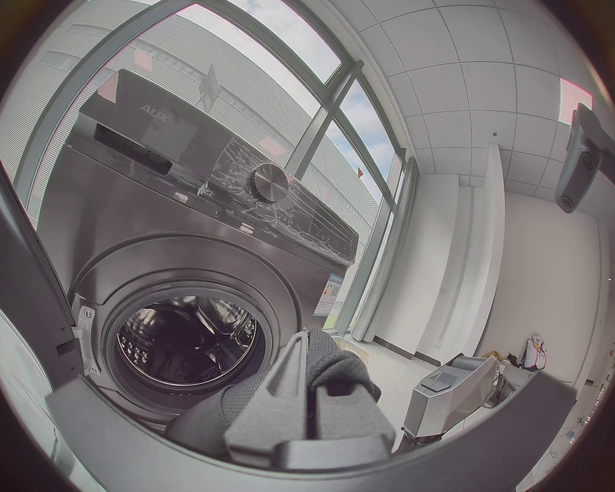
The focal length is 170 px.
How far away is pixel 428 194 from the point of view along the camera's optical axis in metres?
2.309

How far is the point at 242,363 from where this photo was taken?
34.8 cm

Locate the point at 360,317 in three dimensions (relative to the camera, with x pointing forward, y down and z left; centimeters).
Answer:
(198.8, 92.9, -68.2)

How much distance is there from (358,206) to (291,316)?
1650 millimetres

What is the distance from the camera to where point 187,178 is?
16.6 cm

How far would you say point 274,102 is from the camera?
0.929 meters

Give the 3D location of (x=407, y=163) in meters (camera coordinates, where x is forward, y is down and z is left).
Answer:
(2.335, -1.358, -1.671)

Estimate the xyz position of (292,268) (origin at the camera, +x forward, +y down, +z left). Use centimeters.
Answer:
(30.8, 4.2, 2.7)

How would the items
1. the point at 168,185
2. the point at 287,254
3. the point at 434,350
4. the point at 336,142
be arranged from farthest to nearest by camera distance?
the point at 434,350, the point at 336,142, the point at 287,254, the point at 168,185

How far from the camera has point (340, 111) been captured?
1223mm

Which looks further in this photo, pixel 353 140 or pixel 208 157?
pixel 353 140

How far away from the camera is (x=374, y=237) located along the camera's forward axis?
203.7 cm

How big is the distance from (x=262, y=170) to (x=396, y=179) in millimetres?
2538

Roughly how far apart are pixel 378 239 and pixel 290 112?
1.685m

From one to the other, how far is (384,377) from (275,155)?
204.8 centimetres

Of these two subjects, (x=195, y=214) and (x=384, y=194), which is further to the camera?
(x=384, y=194)

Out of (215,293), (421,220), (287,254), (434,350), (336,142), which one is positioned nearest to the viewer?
(215,293)

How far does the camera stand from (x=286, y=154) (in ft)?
3.616

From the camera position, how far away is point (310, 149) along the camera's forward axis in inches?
41.70

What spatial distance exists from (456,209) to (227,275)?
3.054 meters

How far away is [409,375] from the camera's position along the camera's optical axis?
129.3 cm

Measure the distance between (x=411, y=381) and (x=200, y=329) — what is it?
6.107 ft

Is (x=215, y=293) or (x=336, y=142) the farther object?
(x=336, y=142)
